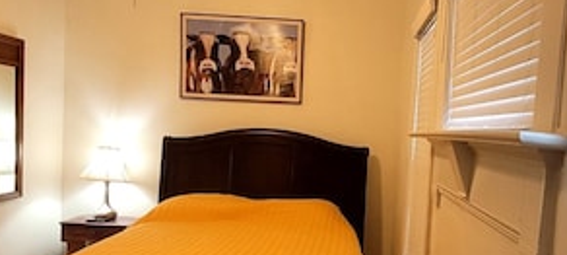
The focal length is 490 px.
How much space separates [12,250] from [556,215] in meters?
3.32

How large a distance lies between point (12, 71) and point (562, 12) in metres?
3.21

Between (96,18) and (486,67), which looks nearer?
(486,67)

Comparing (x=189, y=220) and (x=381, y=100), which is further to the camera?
(x=381, y=100)

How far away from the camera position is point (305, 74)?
3.63 m

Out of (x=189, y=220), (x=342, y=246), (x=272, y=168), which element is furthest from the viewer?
(x=272, y=168)

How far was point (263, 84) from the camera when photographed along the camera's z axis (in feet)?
12.0

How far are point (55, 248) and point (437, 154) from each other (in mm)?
2828

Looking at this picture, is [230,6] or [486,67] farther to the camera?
[230,6]

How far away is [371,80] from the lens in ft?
11.8

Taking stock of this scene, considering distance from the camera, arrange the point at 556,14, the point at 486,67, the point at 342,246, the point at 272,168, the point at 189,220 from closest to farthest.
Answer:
the point at 556,14 → the point at 486,67 → the point at 342,246 → the point at 189,220 → the point at 272,168

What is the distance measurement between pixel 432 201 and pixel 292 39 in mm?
1914

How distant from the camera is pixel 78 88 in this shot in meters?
3.80

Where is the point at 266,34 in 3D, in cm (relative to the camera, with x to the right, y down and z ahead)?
(-8, -65, 365)

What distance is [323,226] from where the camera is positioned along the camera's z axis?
110 inches

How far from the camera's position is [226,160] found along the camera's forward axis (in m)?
3.56

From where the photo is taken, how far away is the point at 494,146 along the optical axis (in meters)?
1.21

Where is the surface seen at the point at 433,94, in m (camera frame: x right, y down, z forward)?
(0.67, -0.15, 2.10)

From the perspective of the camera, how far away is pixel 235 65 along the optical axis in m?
3.69

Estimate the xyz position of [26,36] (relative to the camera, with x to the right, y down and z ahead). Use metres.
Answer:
(-1.52, -0.54, 3.44)

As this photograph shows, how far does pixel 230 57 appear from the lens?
145 inches

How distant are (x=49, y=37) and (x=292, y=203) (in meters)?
1.94

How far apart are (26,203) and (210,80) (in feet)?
4.57
